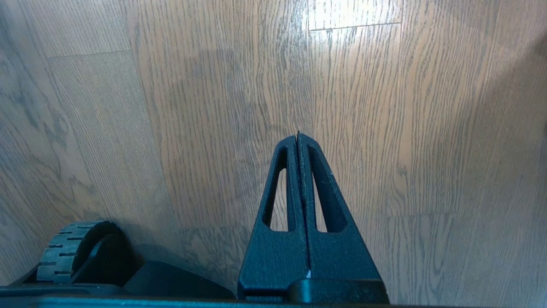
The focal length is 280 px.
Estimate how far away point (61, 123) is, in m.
0.43
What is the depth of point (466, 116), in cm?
41.5
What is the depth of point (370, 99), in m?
0.41
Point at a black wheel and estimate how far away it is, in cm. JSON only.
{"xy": [67, 251], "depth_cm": 38.7}
